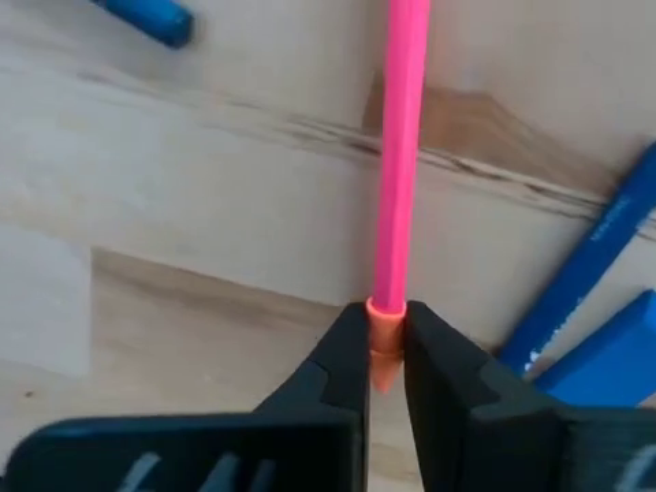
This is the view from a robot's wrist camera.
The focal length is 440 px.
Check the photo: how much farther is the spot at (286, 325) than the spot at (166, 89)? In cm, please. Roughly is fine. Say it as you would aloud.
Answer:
Two centimetres
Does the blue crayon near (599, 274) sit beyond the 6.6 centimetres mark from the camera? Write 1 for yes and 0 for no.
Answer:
1
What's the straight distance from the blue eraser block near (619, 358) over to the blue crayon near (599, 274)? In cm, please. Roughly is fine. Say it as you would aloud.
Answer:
Two centimetres
